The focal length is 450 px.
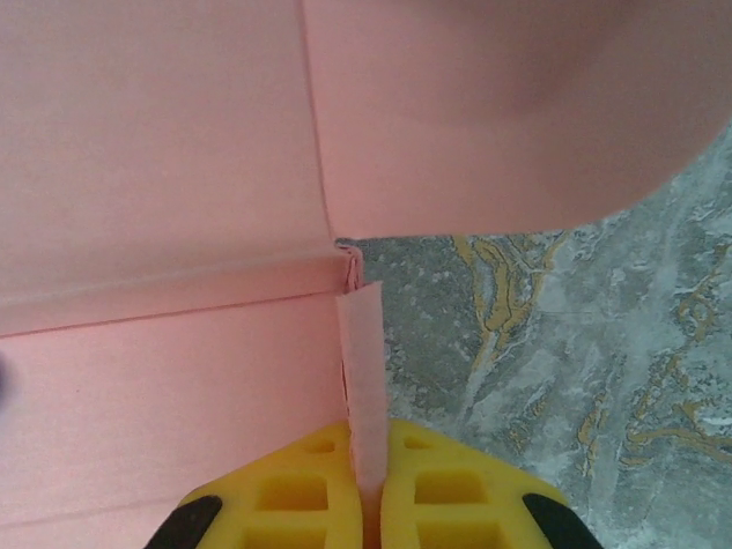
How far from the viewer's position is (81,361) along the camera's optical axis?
10.4 centimetres

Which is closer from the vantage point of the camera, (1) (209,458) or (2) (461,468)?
(2) (461,468)

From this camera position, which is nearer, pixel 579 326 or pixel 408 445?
pixel 408 445

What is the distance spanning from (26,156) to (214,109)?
0.145ft

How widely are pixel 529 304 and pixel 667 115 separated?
58 millimetres

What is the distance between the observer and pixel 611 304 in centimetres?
11.1

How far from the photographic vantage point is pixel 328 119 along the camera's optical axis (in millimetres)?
104

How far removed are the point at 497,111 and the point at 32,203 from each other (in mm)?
110

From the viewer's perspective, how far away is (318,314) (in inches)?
4.13

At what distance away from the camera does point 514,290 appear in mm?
109

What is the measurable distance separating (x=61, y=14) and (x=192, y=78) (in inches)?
1.27

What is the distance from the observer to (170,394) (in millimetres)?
104

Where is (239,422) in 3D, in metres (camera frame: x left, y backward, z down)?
(0.029, -0.105, 0.035)

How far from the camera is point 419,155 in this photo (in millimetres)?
106

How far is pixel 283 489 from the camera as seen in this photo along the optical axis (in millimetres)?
72

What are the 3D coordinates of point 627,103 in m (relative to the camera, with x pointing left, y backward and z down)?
(-0.063, -0.108, -0.042)

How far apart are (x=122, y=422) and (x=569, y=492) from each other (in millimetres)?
110

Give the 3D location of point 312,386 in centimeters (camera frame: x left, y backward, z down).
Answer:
(1.2, -10.5, 2.6)

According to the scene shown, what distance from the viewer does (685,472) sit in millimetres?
113

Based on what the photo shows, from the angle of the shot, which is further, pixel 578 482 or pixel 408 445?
pixel 578 482

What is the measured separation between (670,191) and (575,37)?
4.4cm
